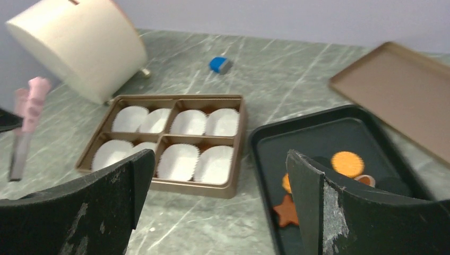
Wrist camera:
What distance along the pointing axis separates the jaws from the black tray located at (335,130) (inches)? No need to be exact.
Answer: 8in
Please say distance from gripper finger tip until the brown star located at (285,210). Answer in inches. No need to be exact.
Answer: 10in
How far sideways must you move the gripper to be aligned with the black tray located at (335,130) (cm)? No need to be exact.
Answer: Right by 21cm
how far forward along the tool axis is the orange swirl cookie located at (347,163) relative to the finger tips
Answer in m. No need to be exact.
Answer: 0.12m
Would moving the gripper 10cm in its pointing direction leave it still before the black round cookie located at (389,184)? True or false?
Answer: False
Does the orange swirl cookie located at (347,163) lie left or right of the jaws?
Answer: Right
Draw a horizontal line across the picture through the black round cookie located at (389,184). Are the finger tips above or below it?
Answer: Above
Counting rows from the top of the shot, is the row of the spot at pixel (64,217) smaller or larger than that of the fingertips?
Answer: Larger
